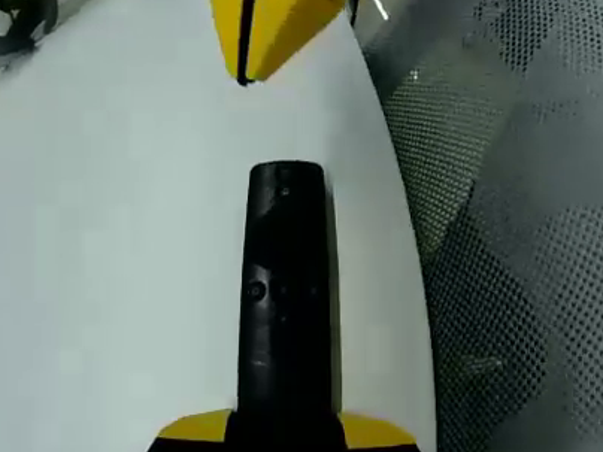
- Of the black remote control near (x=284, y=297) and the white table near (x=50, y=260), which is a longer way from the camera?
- The white table
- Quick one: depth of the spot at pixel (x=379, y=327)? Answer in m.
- 0.144 meters
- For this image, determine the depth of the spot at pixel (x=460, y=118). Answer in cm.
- 16.1 centimeters
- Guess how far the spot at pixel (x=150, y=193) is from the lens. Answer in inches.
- 6.9 inches
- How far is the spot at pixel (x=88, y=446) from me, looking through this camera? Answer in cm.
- 10.9 centimeters
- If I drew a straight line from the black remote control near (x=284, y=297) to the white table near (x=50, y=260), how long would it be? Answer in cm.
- 15.9 centimeters
